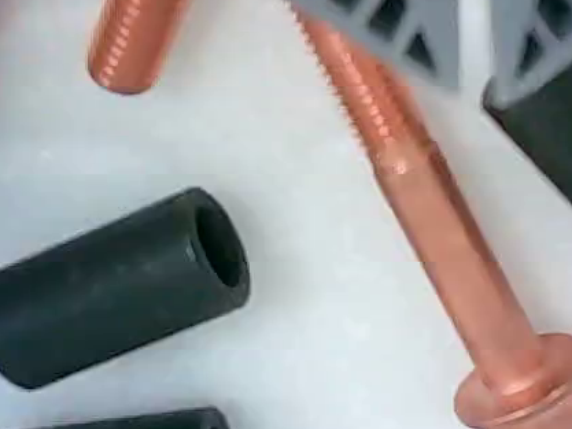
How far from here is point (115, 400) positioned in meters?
0.16

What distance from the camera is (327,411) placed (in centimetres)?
15.5

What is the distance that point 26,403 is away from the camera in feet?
0.52

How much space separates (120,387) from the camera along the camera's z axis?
0.516ft

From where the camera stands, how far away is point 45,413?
15.6 centimetres

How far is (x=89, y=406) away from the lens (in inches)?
6.15

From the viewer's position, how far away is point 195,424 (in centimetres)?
14.0

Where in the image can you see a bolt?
[447,233]
